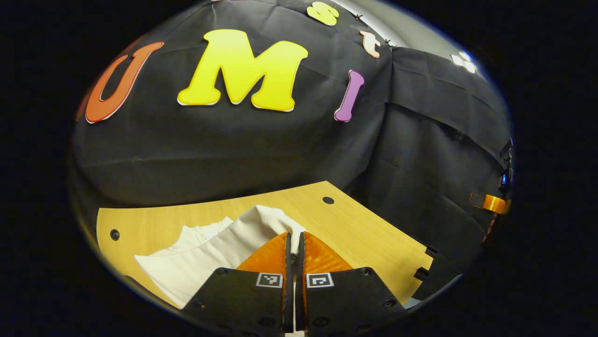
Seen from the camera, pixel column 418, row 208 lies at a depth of 68.6 centimeters.
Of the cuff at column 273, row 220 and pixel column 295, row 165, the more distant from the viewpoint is pixel column 295, row 165.
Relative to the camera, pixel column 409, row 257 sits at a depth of 33.7 centimeters.
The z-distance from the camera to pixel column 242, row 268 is 7.3 centimeters.
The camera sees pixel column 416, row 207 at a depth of 69.8 centimeters.
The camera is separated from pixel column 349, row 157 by 81.0 centimeters.
